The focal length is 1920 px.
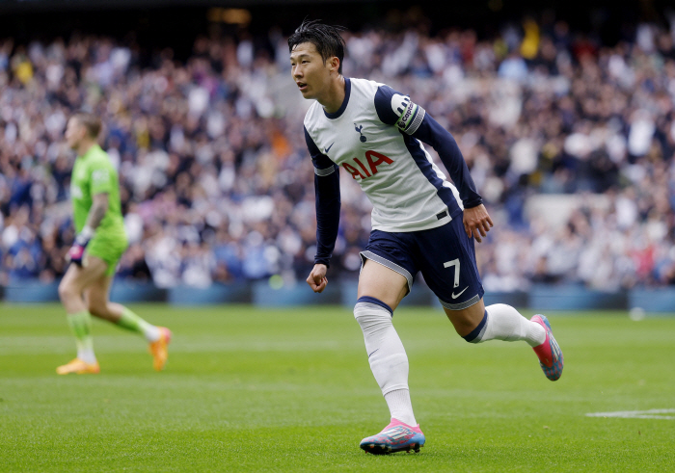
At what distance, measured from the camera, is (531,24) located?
56.2m

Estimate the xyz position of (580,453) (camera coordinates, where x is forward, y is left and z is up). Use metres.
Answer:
(9.92, -1.26, -1.12)

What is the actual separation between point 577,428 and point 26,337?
17441mm

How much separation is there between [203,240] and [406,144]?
133ft

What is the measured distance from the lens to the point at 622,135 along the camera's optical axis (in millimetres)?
47250

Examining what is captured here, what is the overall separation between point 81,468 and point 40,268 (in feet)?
143

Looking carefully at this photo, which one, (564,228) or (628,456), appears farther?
(564,228)

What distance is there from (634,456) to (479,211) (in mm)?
1500

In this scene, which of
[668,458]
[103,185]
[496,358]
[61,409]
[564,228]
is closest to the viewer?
[668,458]

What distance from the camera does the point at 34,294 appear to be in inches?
1982

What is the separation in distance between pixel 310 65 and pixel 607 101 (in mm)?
38486

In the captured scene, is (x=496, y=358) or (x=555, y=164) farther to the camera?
(x=555, y=164)

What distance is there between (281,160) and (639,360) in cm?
3207

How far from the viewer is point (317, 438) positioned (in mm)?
10977

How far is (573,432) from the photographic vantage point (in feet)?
37.9

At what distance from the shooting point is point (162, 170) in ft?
180

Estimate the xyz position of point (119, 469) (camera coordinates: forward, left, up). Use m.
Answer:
(8.80, 1.00, -1.07)

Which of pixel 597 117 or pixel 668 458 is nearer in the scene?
pixel 668 458

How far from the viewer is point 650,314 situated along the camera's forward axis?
4162 centimetres

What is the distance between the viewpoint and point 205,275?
5028cm

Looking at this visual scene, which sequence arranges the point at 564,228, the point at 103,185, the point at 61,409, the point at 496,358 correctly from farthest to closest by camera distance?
the point at 564,228 > the point at 496,358 > the point at 103,185 > the point at 61,409

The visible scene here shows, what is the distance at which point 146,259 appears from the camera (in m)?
51.3

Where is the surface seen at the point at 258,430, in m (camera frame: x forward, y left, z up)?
(11.67, 0.48, -1.18)
